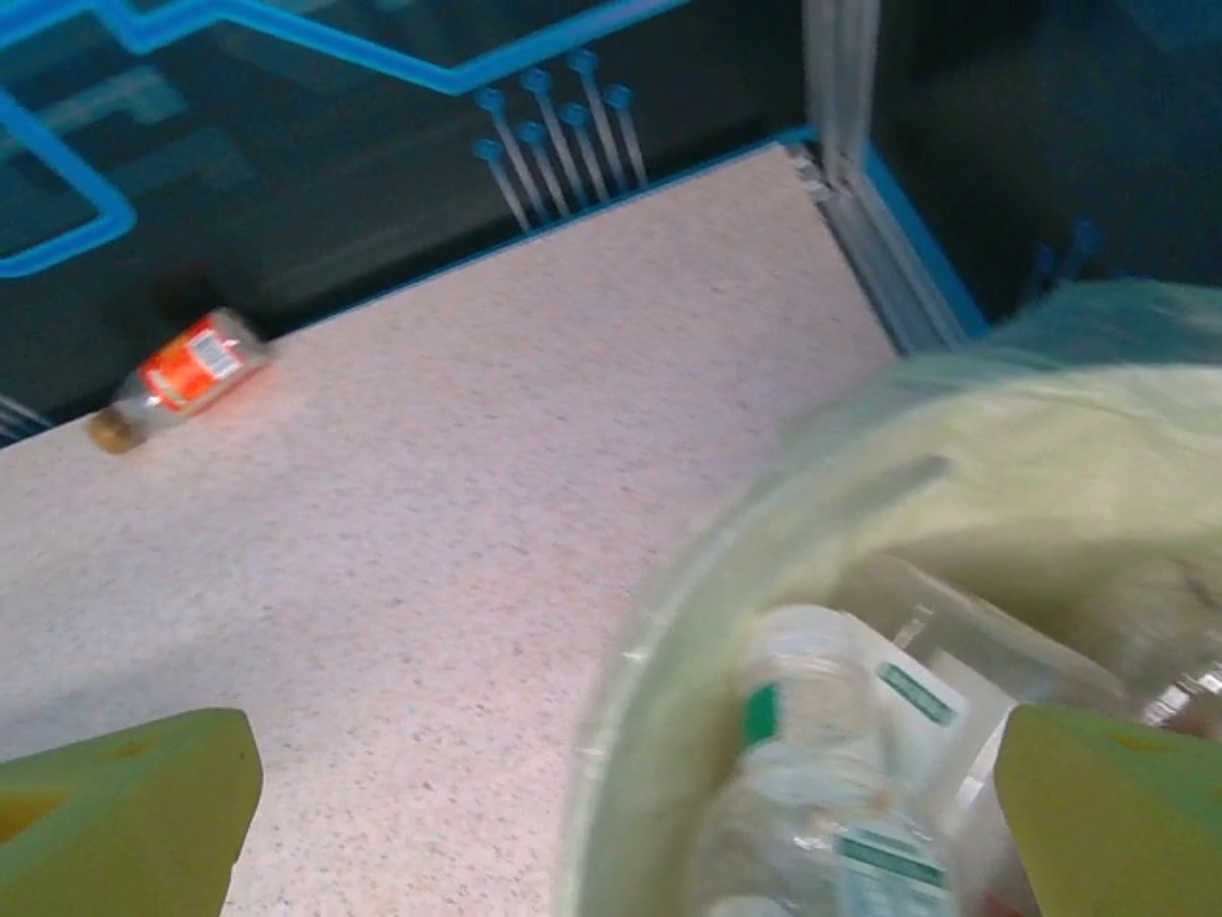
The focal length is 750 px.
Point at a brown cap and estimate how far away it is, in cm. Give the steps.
Pixel: (111, 430)
Opposite edges: (94, 415), (128, 448)
Apparent span = sqrt((128 - 94)^2 + (448 - 415)^2) = 47 px
True span ≈ 3.8 cm
Depth = focal length * true span / apparent span = 750 * 3.8 / 47 = 60.6 cm
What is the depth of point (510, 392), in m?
0.59
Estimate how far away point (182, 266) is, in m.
0.61
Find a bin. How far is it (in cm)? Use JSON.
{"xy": [1033, 459], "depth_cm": 21.1}
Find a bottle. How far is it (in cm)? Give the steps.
Pixel: (218, 352)
Opposite edges: (95, 442), (249, 329)
Apparent span = sqrt((249 - 95)^2 + (442 - 329)^2) = 191 px
True span ≈ 16.4 cm
Depth = focal length * true span / apparent span = 750 * 16.4 / 191 = 64.4 cm
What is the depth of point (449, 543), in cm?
55.0
